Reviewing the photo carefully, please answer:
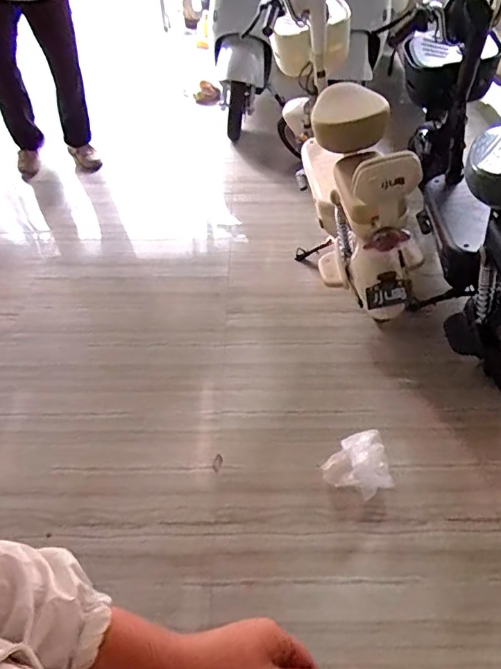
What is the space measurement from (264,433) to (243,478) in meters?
0.160

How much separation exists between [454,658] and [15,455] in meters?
1.273

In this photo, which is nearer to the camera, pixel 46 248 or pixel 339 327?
pixel 339 327

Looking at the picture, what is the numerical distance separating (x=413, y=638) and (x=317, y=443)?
1.771 feet

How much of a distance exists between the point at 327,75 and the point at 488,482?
162.9 centimetres

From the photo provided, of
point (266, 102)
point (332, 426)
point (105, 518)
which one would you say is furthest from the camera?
point (266, 102)

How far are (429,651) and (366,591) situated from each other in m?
0.183

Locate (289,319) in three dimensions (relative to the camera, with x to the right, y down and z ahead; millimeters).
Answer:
(142, -56, 1793)

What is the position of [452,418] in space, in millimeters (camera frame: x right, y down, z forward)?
(648, 269, 1556)

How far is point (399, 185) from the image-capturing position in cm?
122.6

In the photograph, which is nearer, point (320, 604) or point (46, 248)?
point (320, 604)

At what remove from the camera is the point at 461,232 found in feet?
5.621

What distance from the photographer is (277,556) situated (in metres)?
1.312

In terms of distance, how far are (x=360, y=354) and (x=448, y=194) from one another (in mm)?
707

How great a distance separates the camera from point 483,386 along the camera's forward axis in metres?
1.606

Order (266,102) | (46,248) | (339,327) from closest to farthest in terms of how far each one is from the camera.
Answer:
(339,327) → (46,248) → (266,102)

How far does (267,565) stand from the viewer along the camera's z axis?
129.5 centimetres

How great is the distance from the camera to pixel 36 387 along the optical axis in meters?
1.618

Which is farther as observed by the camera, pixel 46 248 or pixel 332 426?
pixel 46 248

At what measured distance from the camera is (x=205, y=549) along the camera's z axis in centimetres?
132.0

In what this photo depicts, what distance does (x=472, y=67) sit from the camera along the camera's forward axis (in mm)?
1575

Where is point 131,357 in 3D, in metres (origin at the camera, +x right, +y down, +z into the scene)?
(-0.415, 0.079, 1.729)

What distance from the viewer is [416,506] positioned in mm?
1378
